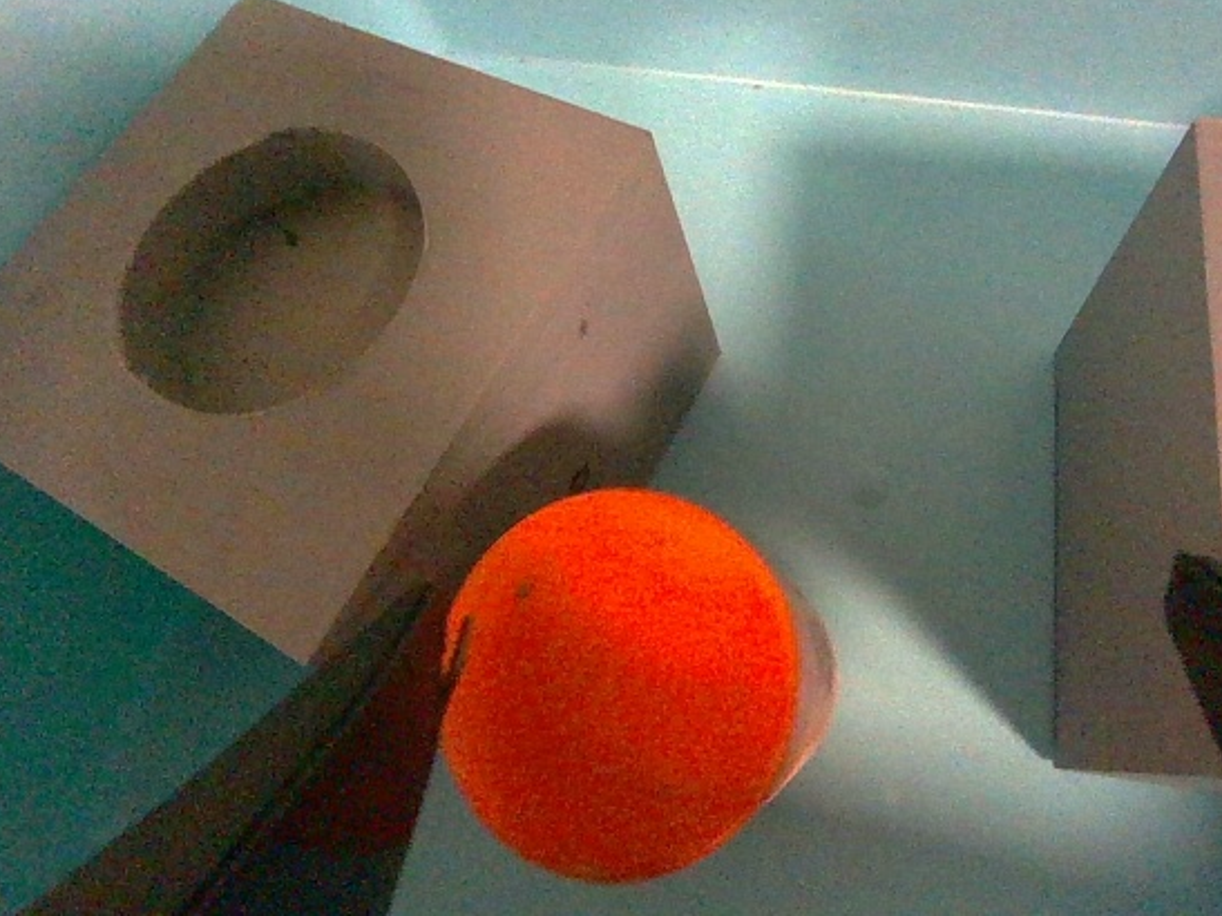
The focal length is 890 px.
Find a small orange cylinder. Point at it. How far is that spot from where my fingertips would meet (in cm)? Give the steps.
Where the fingertips would meet: at (770, 590), depth ≈ 10.0 cm
Small orange cylinder: at (628, 675), depth ≈ 11.1 cm
Forward = object depth - fingertip depth = 11.1 - 10.0 = 1.1 cm
Right of the fingertips ≈ -1.7 cm
Down from the fingertips ≈ 1.3 cm
Distance = √(forward² + right² + down²) = √(1.1² + (-1.7)² + 1.3²) = 2.4 cm
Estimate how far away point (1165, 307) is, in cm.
13.8
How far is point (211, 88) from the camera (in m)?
0.16
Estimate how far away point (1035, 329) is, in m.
0.21
